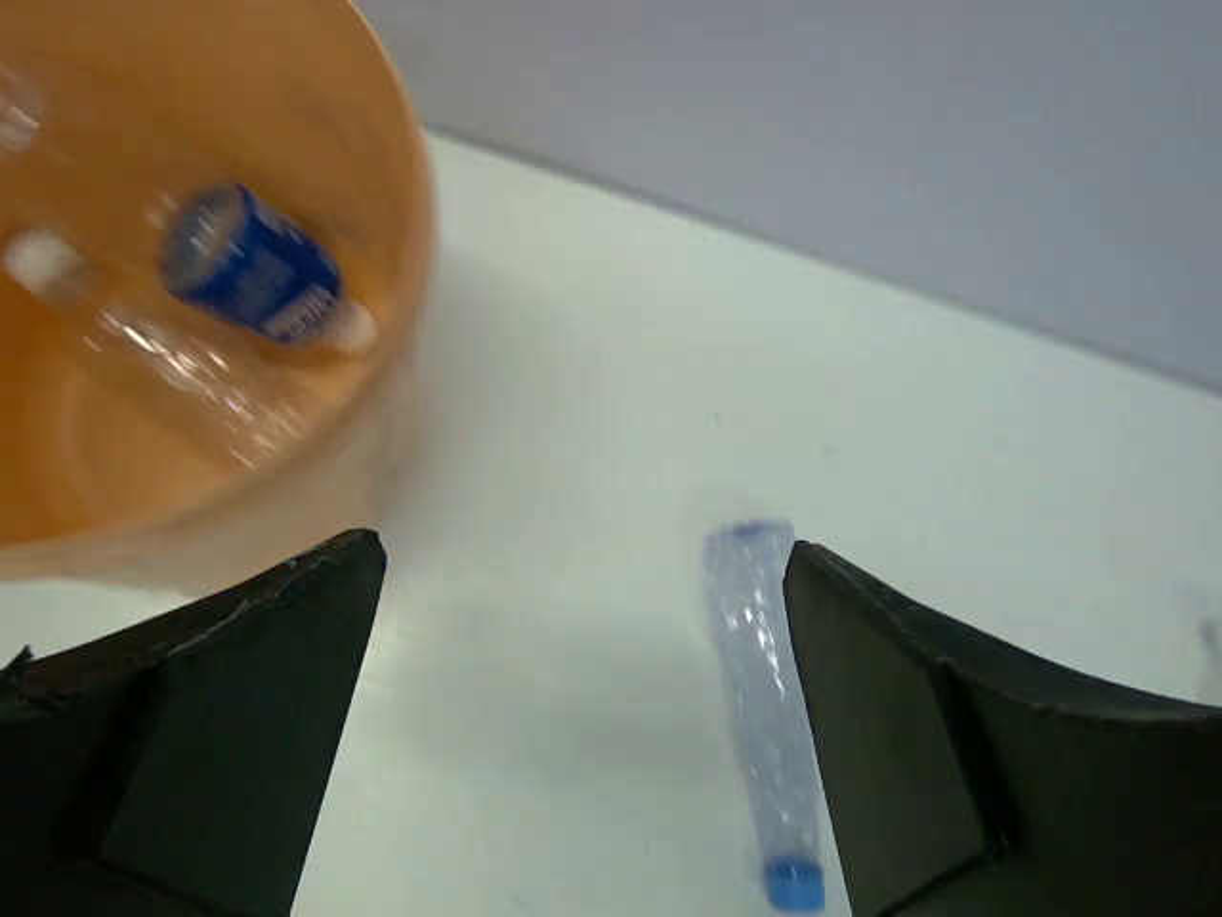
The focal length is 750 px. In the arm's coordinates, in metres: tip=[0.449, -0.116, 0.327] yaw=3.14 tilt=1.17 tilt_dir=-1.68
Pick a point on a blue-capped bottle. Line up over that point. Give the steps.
Blue-capped bottle: pixel (762, 734)
Where the gripper would land: (474, 634)
Error right in the image ≈ 0.176 m
Error up in the image ≈ -0.057 m
Image right, in the arm's axes = (cos(yaw), sin(yaw)) = (cos(3.14), sin(3.14)) = (-1.000, 0.002)
Image up, in the arm's axes = (-sin(yaw), cos(yaw)) = (-0.002, -1.000)
Move = error right × image right + error up × image up = 0.176 × (-1.000, 0.002) + (-0.057) × (-0.002, -1.000) = (-0.176, 0.057) m
New position = tip + move = (0.449, -0.116) + (-0.176, 0.057) = (0.273, -0.059) m
Distance to move = √((-0.176)² + 0.057²) = 0.185 m
Lined up already (within 0.02 m)? 0.185 ≥ 0.02, so no
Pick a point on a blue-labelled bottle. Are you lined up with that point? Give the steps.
Blue-labelled bottle: pixel (258, 277)
Where the gripper would land: (474, 634)
Error right in the image ≈ -0.120 m
Error up in the image ≈ 0.162 m
Image right, in the arm's axes = (cos(yaw), sin(yaw)) = (cos(3.14), sin(3.14)) = (-1.000, 0.002)
Image up, in the arm's axes = (-sin(yaw), cos(yaw)) = (-0.002, -1.000)
Move = error right × image right + error up × image up = -0.120 × (-1.000, 0.002) + 0.162 × (-0.002, -1.000) = (0.120, -0.162) m
New position = tip + move = (0.449, -0.116) + (0.120, -0.162) = (0.569, -0.278) m
Distance to move = √(0.120² + (-0.162)²) = 0.202 m
Lined up (within 0.02 m)? 0.202 ≥ 0.02, so no
